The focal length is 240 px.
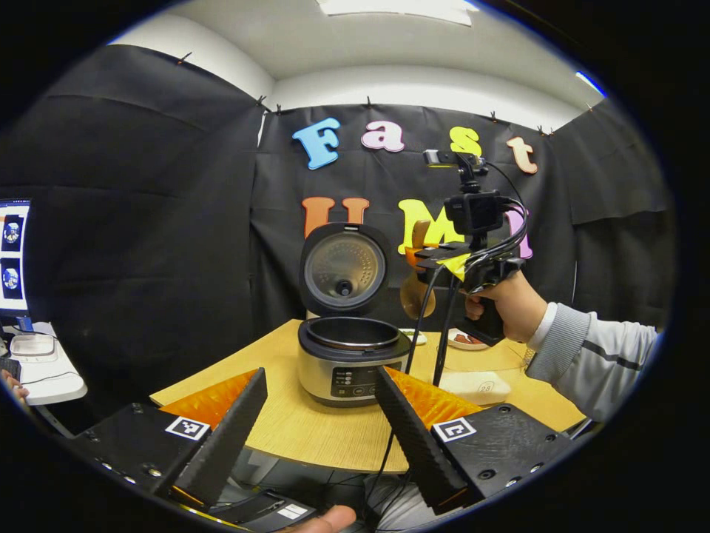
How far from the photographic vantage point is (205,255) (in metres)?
0.848

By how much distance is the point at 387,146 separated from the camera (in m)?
1.053

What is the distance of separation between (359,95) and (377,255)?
149.4 cm

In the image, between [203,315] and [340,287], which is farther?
[203,315]

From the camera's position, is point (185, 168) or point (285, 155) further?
point (285, 155)

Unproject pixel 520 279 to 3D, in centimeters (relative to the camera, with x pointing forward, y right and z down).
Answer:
(22.6, 19.5, 1.7)

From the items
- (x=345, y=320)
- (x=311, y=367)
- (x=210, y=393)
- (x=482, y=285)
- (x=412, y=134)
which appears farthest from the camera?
(x=412, y=134)

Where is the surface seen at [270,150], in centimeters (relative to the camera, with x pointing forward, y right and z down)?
(107.8, -44.5, -72.1)

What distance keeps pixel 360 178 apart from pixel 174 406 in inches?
45.20

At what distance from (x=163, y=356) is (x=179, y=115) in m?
1.150

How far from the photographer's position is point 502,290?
9.08 inches

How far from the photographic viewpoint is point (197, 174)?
2.496ft

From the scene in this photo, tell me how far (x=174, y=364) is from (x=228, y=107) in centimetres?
141.0

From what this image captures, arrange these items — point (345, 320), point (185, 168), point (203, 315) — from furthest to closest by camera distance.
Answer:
1. point (203, 315)
2. point (185, 168)
3. point (345, 320)

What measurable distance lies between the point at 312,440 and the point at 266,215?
3.484 feet

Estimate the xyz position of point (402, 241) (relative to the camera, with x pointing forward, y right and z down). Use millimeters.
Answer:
(1050, 218, -127)

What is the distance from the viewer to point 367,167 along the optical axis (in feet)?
3.490

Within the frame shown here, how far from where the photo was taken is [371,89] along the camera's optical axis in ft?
3.897

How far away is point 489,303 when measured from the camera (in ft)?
0.847

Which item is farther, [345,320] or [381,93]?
[381,93]

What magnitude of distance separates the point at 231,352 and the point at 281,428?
84.6 centimetres

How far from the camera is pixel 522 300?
0.220m

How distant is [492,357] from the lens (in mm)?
613
